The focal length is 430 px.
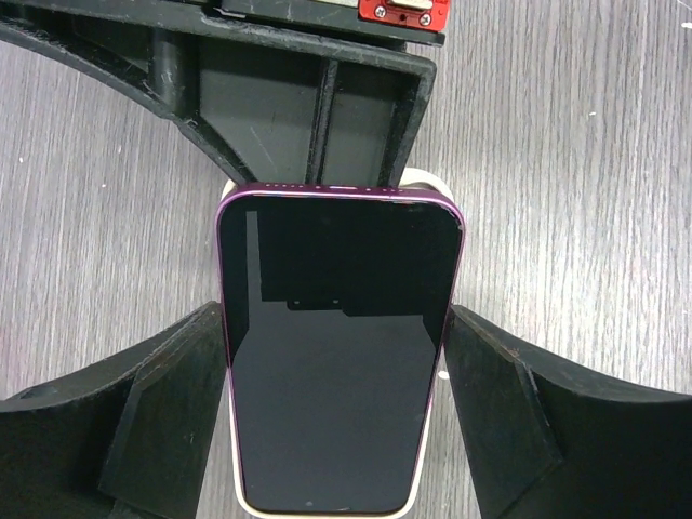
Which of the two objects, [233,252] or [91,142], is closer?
[233,252]

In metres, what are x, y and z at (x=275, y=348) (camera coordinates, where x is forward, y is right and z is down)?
(0.135, -0.023, 0.028)

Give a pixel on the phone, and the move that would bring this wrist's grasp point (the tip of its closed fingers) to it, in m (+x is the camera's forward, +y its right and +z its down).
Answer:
[334, 357], offset (-0.012, -0.001, 0.013)

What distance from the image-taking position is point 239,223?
0.12 m

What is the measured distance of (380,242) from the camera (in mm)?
120

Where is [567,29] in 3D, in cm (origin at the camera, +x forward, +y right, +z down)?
(19.0, 10.0, -10.5)

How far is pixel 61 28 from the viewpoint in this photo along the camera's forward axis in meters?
0.10

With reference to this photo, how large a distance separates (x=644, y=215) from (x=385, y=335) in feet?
0.43

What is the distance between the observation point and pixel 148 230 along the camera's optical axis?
0.729ft

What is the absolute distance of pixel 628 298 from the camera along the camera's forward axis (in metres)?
0.18

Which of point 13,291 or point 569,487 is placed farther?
point 13,291

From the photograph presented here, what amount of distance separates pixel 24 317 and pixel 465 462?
243 millimetres

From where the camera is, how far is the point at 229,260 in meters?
0.12

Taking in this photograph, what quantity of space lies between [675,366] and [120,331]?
10.21 inches

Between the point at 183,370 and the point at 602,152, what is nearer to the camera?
the point at 183,370

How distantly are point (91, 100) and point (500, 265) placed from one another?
0.23 m

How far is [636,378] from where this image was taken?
176 millimetres

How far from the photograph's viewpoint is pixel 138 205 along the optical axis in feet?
0.74
